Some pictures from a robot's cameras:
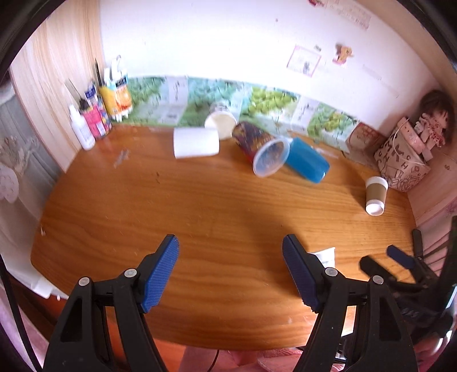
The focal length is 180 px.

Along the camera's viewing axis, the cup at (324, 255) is 22 centimeters out.
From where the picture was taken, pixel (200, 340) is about 19 centimeters away.
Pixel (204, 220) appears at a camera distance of 30 centimeters.
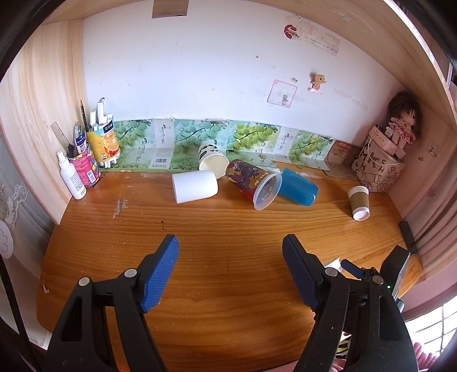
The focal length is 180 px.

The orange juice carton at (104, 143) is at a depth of 35 centimeters.
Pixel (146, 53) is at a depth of 29 centimeters.
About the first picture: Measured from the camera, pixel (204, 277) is 25 centimeters away.
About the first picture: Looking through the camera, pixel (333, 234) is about 31 centimeters away.
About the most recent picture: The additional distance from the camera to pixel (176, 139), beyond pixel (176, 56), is 18 centimeters.
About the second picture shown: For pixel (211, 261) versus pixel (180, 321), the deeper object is pixel (211, 261).
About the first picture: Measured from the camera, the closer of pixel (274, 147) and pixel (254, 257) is pixel (254, 257).
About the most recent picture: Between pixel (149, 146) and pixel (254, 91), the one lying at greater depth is pixel (149, 146).
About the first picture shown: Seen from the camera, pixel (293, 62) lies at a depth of 32 centimeters.
